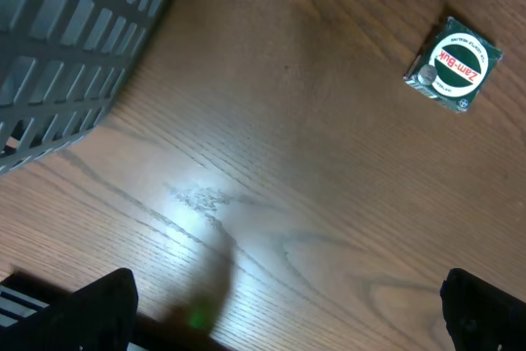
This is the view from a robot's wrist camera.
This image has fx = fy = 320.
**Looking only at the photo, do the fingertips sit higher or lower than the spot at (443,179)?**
lower

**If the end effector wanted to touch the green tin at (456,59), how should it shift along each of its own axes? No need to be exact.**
right: 6 inches, then up: 2 inches, then forward: 9 inches

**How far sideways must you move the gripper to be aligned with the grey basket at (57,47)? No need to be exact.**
left: 5 inches

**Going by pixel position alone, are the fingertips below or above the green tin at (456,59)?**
below

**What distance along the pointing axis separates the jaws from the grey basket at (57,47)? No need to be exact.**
around 4 inches

